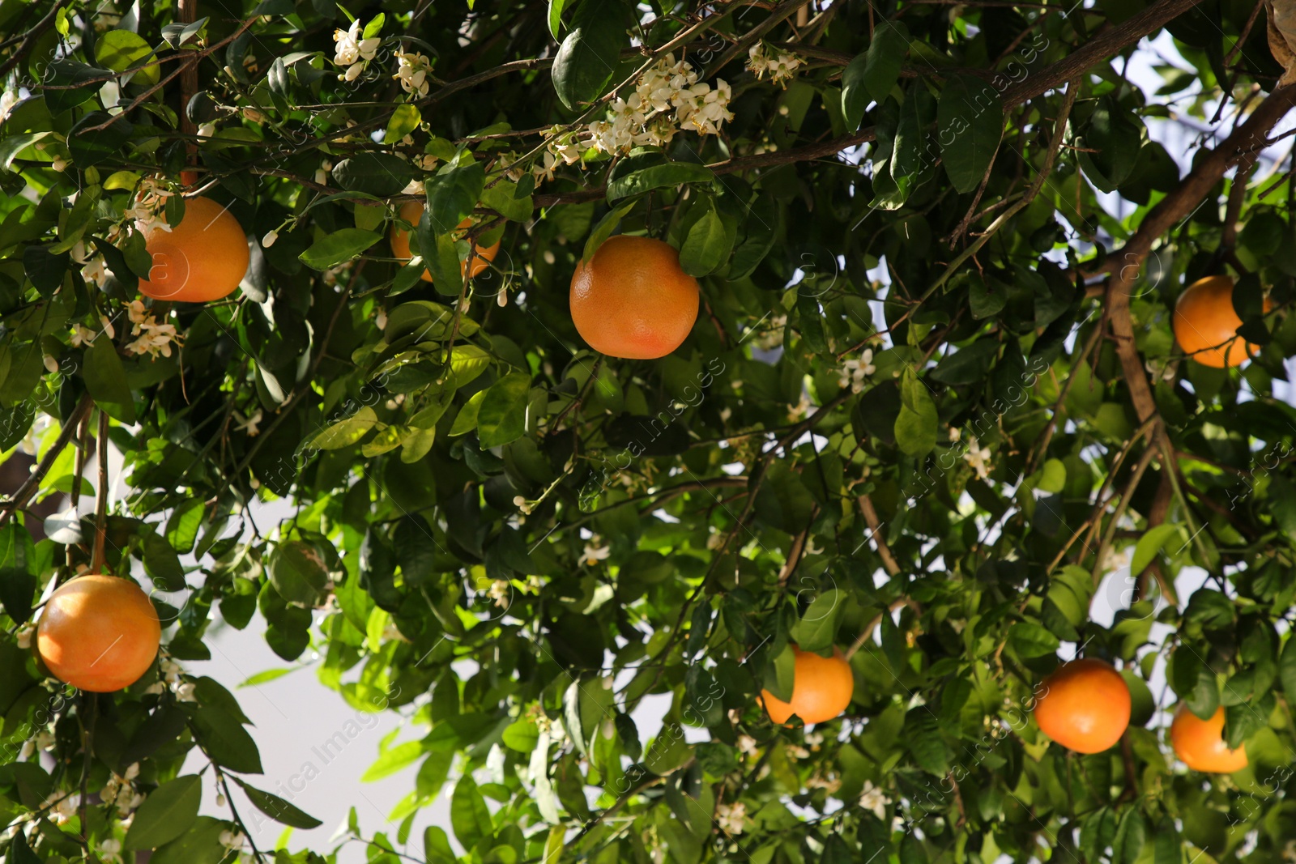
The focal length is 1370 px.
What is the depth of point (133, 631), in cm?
120.5
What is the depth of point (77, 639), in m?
1.18
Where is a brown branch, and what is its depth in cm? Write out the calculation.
Location: (100, 496)
Edge pixels: (97, 572), (103, 410)
Apparent span = √((103 - 97)² + (572 - 410)²) = 162 px
Actual span ≈ 14.6 cm
Distance from the camera = focal length × actual span / apparent span = 1370 × 14.6 / 162 = 123.5 cm
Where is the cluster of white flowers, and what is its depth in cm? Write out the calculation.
Location: (647, 117)
Edge pixels: (533, 168), (725, 83)
Apparent span = √((725 - 533)² + (168 - 83)²) = 210 px
Actual span ≈ 14.3 cm
Distance from the camera = focal length × actual span / apparent span = 1370 × 14.3 / 210 = 93.3 cm
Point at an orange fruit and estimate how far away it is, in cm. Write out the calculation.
Location: (634, 298)
Edge pixels: (576, 272), (692, 325)
Apparent span = √((692 - 576)² + (325 - 272)²) = 128 px
Actual span ≈ 9.9 cm
Distance from the camera = focal length × actual span / apparent span = 1370 × 9.9 / 128 = 106.0 cm
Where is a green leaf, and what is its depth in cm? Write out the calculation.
Location: (969, 129)
Edge pixels: (965, 192), (969, 75)
Apparent span = √((969 - 965)² + (192 - 75)²) = 117 px
Actual span ≈ 8.0 cm
Distance from the camera = focal length × actual span / apparent span = 1370 × 8.0 / 117 = 93.7 cm
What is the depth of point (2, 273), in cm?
113.9
